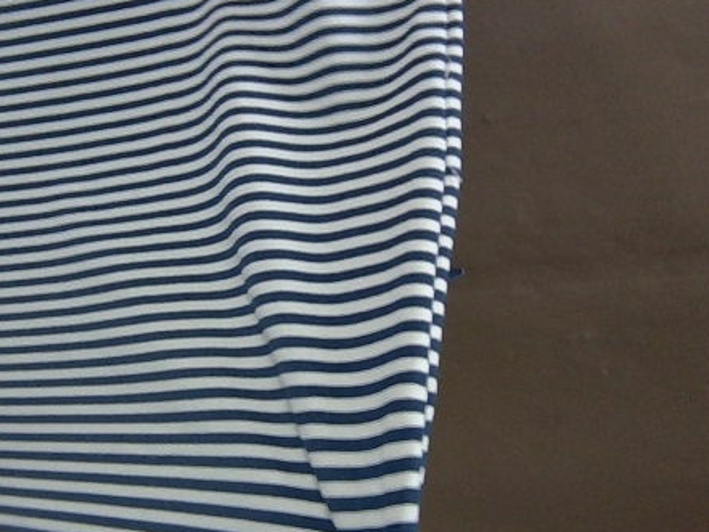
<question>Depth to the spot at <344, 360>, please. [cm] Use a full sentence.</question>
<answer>The spot at <344, 360> sits 19.6cm from the camera.</answer>
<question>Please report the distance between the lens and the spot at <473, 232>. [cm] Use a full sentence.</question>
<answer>The z-distance from the camera to the spot at <473, 232> is 27.2cm.</answer>
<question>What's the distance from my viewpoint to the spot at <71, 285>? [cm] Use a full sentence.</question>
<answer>The range from the camera to the spot at <71, 285> is 22.9cm.</answer>
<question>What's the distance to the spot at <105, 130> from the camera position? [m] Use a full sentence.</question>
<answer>In this image, the depth of the spot at <105, 130> is roughly 0.243m.</answer>
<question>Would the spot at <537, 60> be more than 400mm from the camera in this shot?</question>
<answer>no</answer>
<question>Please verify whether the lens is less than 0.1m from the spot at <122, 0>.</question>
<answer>no</answer>
